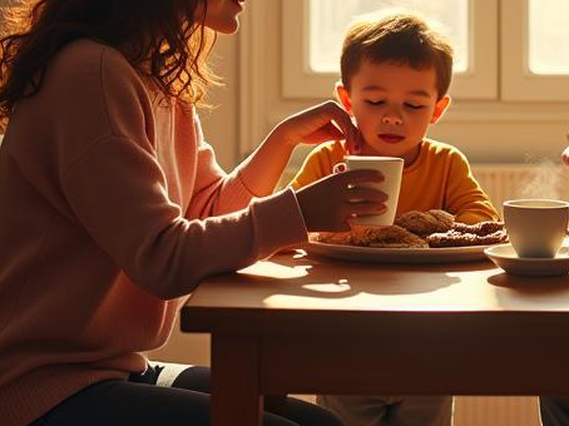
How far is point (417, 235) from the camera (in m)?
1.901
